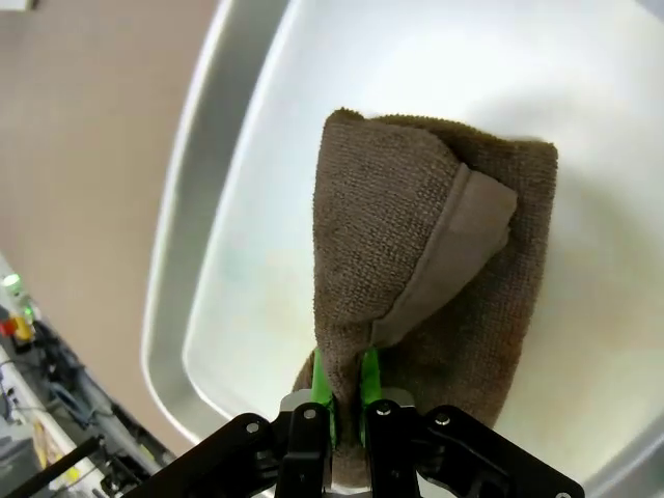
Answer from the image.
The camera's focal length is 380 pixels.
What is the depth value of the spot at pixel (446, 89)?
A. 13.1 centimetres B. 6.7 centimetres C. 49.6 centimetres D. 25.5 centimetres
A
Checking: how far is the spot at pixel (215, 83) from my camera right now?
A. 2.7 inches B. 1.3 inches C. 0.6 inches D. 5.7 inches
D
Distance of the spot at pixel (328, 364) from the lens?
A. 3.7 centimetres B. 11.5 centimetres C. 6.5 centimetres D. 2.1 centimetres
B
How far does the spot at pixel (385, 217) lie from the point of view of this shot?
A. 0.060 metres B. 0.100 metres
B
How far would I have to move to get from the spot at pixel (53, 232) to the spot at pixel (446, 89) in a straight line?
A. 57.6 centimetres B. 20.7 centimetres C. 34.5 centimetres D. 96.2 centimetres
C
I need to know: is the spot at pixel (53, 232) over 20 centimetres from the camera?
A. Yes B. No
A
